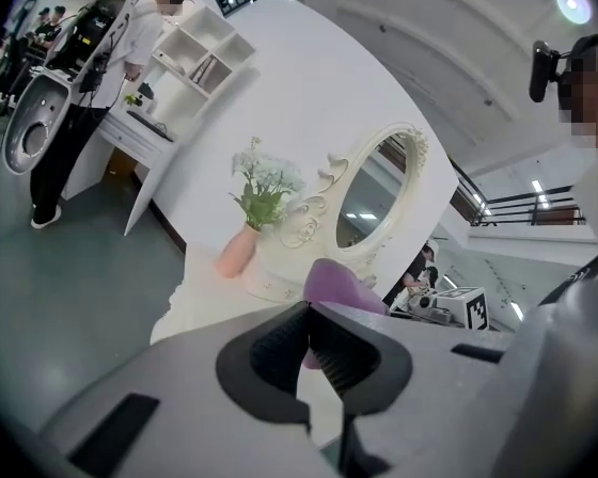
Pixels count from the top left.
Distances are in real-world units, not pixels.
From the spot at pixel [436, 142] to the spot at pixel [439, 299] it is 146.8 centimeters.
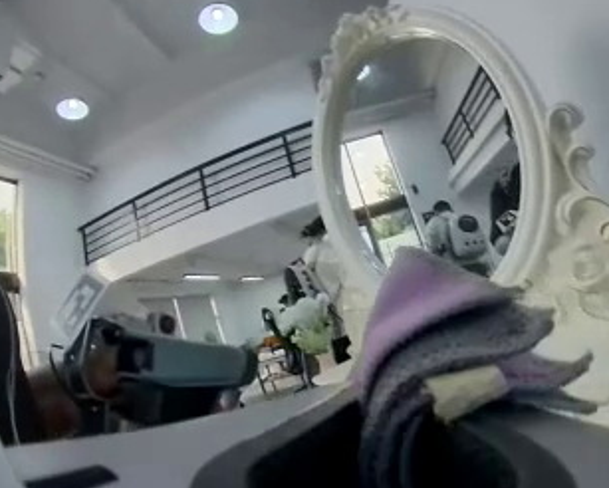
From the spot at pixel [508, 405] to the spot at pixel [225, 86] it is 565.4 centimeters.
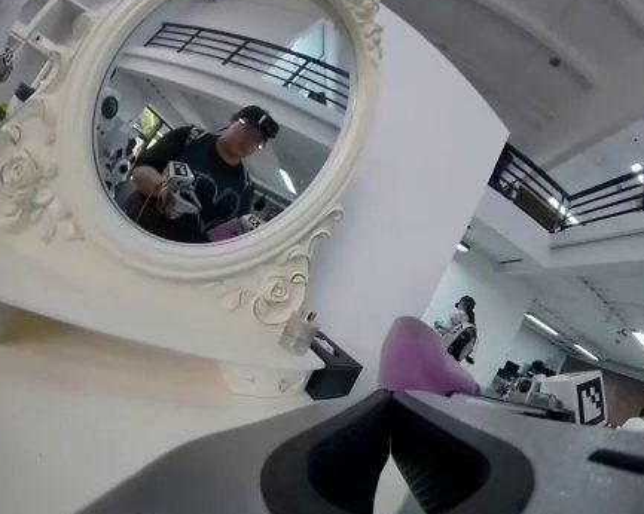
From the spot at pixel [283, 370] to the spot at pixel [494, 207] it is 276.9 centimeters.
